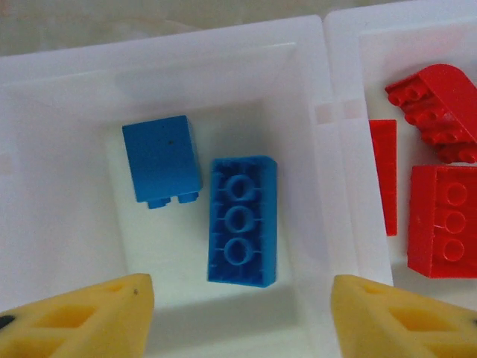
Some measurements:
If the picture were reflected across its vertical centre line, is the blue brick at x=242, y=234 then to the left or right of the red lego at x=383, y=130?
Answer:
right
Suppose an object were set at the exact midpoint of the red lego at x=383, y=130 and the blue brick at x=242, y=234. Would it show up right of the red lego at x=383, y=130 in the image?
Answer:
no
Treating the picture as a map oriented with south at the top, which is further south: the red lego at x=383, y=130 or the blue brick at x=242, y=234?
Answer:
the red lego
